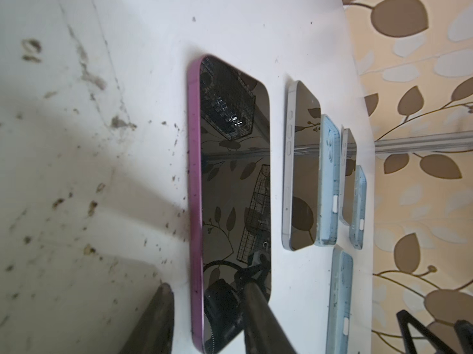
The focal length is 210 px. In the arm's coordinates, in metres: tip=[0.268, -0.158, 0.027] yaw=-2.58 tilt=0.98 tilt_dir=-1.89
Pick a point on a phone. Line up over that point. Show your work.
Phone: at (235, 182)
Where the gripper would land: (182, 288)
Gap right in the image ≈ 0.030 m
Gap up in the image ≈ 0.050 m
Image right, in the arm's axes = (cos(yaw), sin(yaw)) = (cos(-2.58), sin(-2.58)) = (-0.846, -0.533)
Image up, in the arm's axes = (-sin(yaw), cos(yaw)) = (0.533, -0.846)
Move = gap right × image right + gap up × image up = 0.030 × (-0.846, -0.533) + 0.050 × (0.533, -0.846) = (0.001, -0.058) m
Target = tip + move = (0.268, -0.158) + (0.001, -0.058) = (0.269, -0.216) m
Distance to move = √(0.001² + (-0.058)²) = 0.058 m
Already lined up (within 0.02 m)? 0.058 ≥ 0.02, so no
